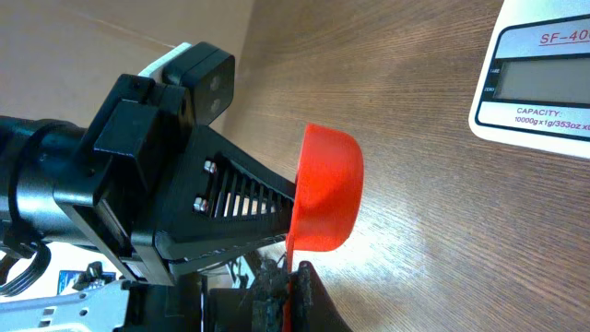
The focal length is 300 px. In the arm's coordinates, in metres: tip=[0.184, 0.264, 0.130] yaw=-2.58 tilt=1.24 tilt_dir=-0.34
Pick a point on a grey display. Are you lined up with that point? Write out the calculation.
Grey display: pixel (537, 79)
Where the gripper would land if it went straight down: (526, 285)
Error right in the image ≈ 0.041 m
Error up in the image ≈ 0.097 m
Image right, in the arm's axes = (cos(yaw), sin(yaw)) = (cos(-2.58), sin(-2.58)) = (-0.846, -0.533)
Image up, in the arm's axes = (-sin(yaw), cos(yaw)) = (0.533, -0.846)
Move = error right × image right + error up × image up = 0.041 × (-0.846, -0.533) + 0.097 × (0.533, -0.846) = (0.017, -0.104) m
Goal = tip + move = (0.184, 0.264) + (0.017, -0.104) = (0.201, 0.160) m
Length of the move = √(0.017² + (-0.104)²) = 0.105 m
Lined up (within 0.02 m)? 0.105 ≥ 0.02, so no
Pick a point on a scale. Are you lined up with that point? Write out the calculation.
Scale: pixel (529, 113)
Where the gripper would land if it went straight down: (526, 285)
Error right in the image ≈ 0.032 m
Error up in the image ≈ 0.083 m
Image right, in the arm's axes = (cos(yaw), sin(yaw)) = (cos(-2.58), sin(-2.58)) = (-0.846, -0.533)
Image up, in the arm's axes = (-sin(yaw), cos(yaw)) = (0.533, -0.846)
Move = error right × image right + error up × image up = 0.032 × (-0.846, -0.533) + 0.083 × (0.533, -0.846) = (0.017, -0.087) m
Goal = tip + move = (0.184, 0.264) + (0.017, -0.087) = (0.201, 0.177) m
Length of the move = √(0.017² + (-0.087)²) = 0.089 m
Lined up (within 0.02 m)? 0.089 ≥ 0.02, so no
